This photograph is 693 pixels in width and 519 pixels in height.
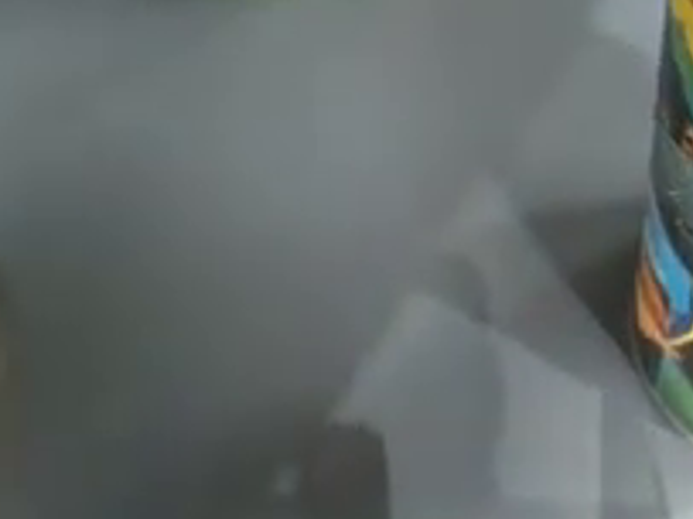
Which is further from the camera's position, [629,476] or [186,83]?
[186,83]

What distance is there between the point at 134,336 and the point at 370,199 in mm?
59

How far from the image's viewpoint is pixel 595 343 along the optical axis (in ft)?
0.730

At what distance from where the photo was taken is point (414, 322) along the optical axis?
23.1 centimetres

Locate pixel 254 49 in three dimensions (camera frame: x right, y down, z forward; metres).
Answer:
(-0.021, -0.048, 0.266)

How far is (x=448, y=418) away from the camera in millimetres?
222

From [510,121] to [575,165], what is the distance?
1.8cm

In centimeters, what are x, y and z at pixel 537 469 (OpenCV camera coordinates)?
(3.7, 4.1, 21.4)

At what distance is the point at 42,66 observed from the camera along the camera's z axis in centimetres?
27.5

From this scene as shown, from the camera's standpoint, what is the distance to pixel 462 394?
0.223 m

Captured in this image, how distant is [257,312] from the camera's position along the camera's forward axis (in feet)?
0.783

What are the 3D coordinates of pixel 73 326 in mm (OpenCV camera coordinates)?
(-60, 15, 245)

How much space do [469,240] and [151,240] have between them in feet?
0.231

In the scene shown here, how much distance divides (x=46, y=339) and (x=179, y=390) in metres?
0.034

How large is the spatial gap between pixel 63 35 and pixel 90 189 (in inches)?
1.74

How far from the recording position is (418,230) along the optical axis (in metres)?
0.239

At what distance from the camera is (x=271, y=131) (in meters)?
0.256

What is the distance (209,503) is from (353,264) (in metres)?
0.059

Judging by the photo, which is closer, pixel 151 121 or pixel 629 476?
pixel 629 476

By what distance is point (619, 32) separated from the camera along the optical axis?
251 mm
